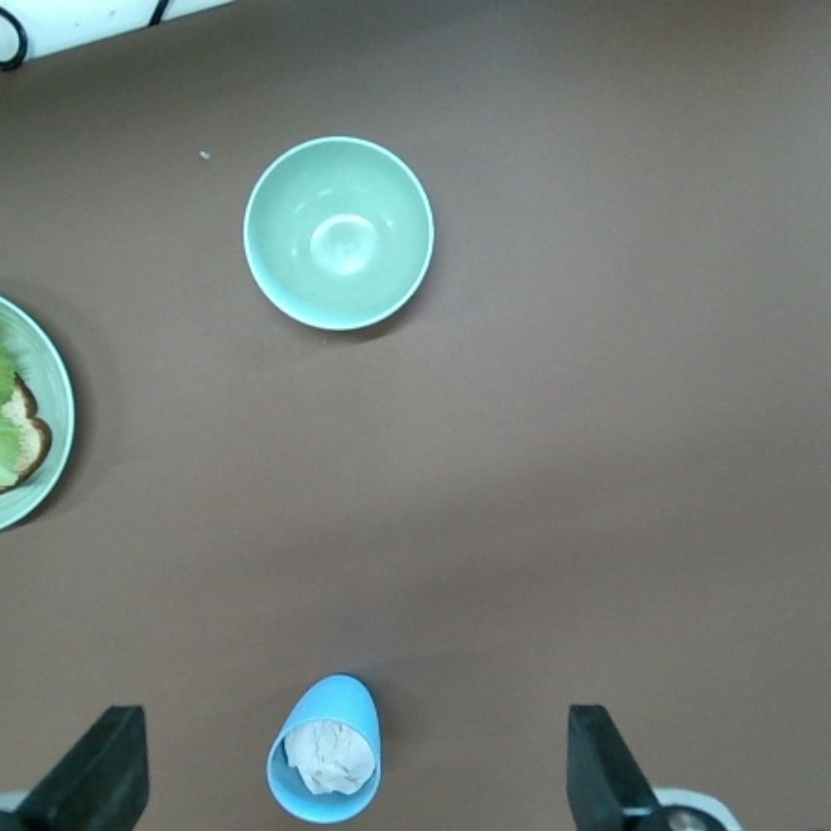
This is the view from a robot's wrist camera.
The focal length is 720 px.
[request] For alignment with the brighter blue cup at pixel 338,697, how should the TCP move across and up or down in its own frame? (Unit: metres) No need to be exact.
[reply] left by 0.04 metres / down by 0.16 metres
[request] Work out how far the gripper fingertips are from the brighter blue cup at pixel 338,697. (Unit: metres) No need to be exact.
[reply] 0.40 metres
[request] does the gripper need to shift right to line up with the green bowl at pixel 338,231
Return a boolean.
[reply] false
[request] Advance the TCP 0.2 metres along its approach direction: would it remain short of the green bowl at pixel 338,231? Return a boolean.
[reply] true
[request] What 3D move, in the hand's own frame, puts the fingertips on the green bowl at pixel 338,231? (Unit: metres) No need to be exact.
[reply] left by 0.04 metres / up by 0.20 metres / forward by 0.40 metres
